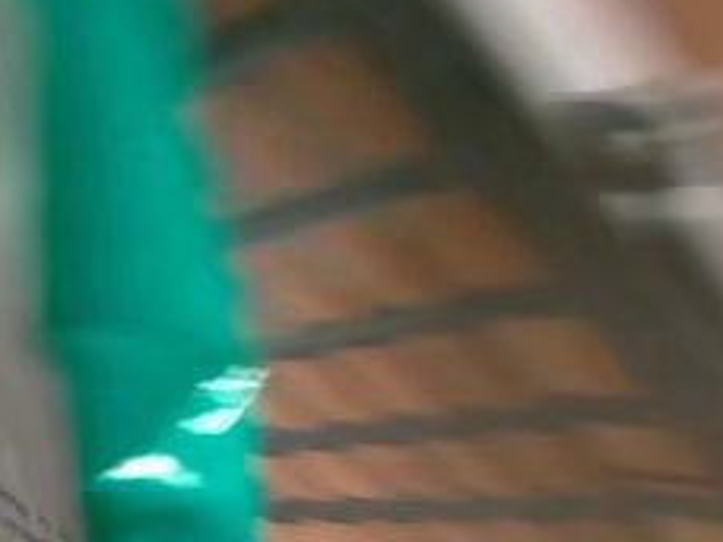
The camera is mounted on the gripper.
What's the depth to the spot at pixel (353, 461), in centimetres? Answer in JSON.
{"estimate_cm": 28.6}
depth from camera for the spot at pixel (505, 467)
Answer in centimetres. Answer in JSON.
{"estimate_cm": 26.5}
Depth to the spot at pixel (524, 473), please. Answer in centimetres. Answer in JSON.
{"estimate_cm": 26.4}
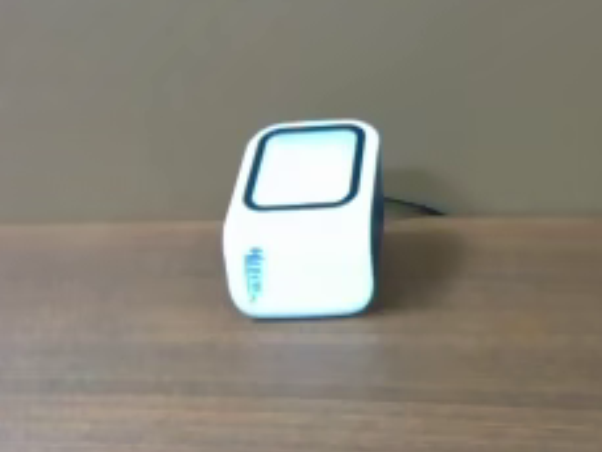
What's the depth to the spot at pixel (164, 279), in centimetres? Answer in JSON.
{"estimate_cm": 60.9}
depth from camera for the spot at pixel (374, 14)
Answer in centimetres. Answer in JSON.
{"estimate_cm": 58.2}
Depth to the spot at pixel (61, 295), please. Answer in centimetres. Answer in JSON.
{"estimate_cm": 61.2}
